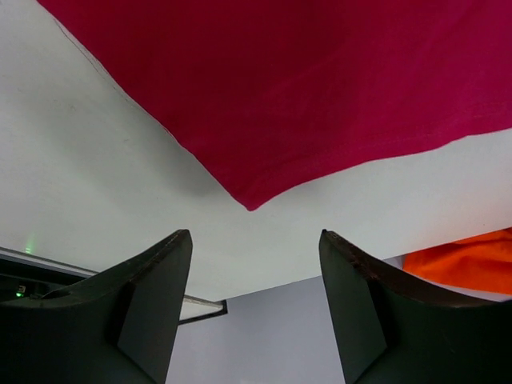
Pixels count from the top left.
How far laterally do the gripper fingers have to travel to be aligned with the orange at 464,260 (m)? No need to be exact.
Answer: Approximately 0.25 meters to the right.
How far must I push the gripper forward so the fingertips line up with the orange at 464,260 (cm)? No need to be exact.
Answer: Around 10 centimeters to go.
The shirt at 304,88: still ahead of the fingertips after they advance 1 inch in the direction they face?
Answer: No
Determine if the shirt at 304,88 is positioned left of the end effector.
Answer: No
